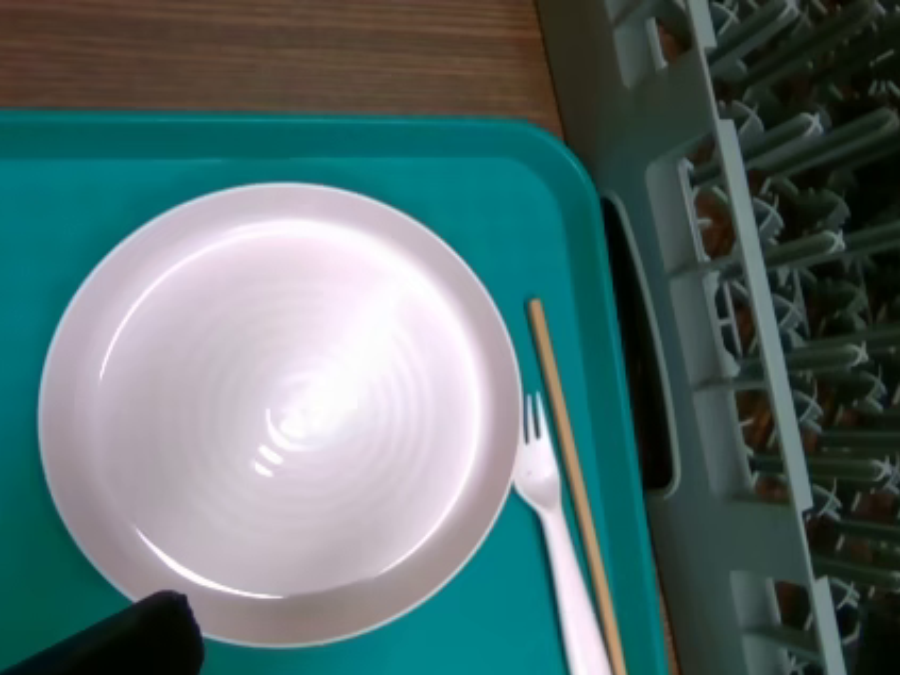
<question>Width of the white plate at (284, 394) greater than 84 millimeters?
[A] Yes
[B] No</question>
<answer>A</answer>
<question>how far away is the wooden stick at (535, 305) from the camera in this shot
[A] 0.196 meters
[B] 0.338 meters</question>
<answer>B</answer>
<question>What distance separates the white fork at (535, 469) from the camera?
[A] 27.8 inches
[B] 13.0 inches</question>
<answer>B</answer>
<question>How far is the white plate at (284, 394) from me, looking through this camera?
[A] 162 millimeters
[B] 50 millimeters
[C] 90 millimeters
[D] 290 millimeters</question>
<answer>D</answer>
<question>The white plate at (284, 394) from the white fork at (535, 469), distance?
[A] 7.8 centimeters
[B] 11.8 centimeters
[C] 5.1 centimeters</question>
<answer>B</answer>
